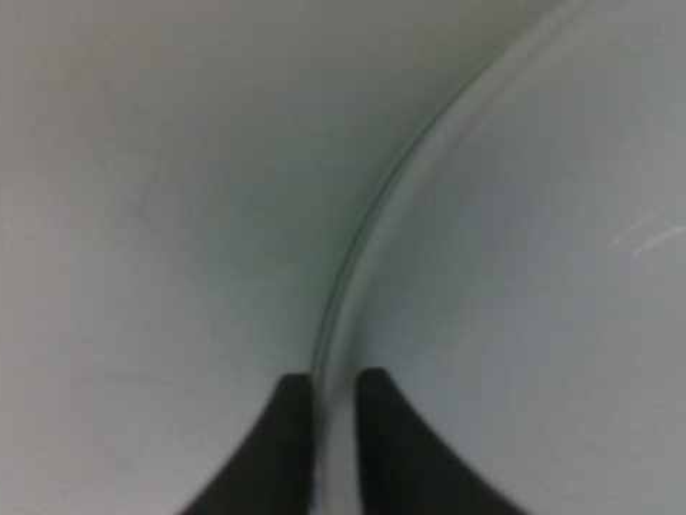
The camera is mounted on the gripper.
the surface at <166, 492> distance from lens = 136mm
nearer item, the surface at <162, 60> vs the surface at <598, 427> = the surface at <162, 60>
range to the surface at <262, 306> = 132mm
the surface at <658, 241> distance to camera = 148mm
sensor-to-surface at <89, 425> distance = 127mm
